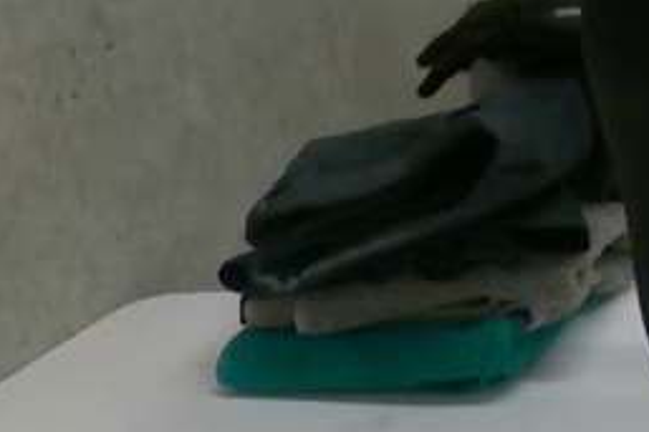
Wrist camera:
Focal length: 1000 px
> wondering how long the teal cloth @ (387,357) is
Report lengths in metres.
I'd put the teal cloth @ (387,357) at 0.210 m.
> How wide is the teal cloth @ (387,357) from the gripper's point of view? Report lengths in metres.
I'd put it at 0.045 m.
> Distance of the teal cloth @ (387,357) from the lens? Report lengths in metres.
Estimated at 0.597 m.
